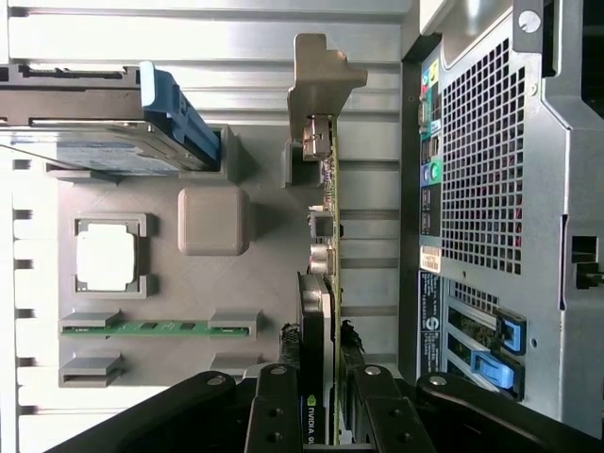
Compute the depth of the spot at (185, 350) in camera coordinates. No need to be exact.
About 30 centimetres

Is the spot at (544, 206) more in the foreground than the spot at (429, 121)? Yes or no?
Yes

Find the real distance, not the image one, between the spot at (22, 85) and the spot at (185, 350). No need to be exact.
About 22 centimetres

What depth would a depth sensor at the camera report for the spot at (22, 85)? No need to be exact.
About 14 centimetres

How far is the spot at (569, 311) from where the picture was taken? No need to be exact.
About 14 centimetres

need distance the spot at (276, 164) to the spot at (429, 121)
No need to be exact.
About 12 centimetres

